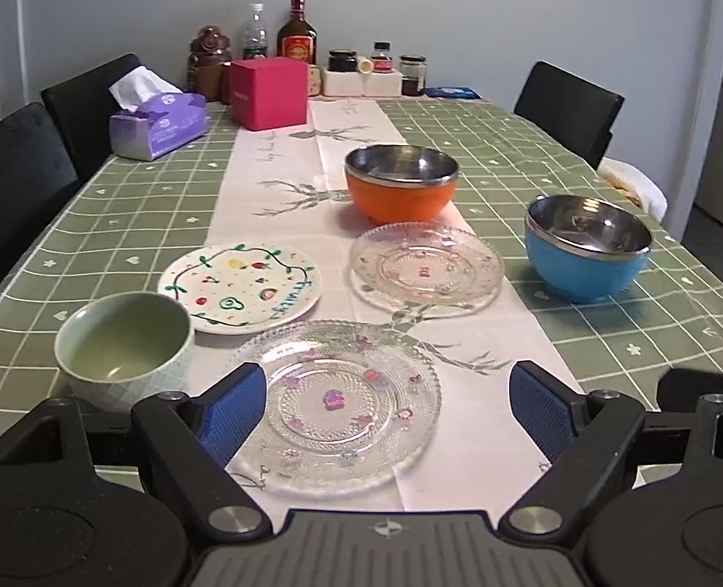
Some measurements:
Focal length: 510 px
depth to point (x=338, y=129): 90.7cm
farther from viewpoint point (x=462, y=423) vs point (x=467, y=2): Point (x=467, y=2)
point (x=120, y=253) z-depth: 49.7cm
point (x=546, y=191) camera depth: 69.0cm
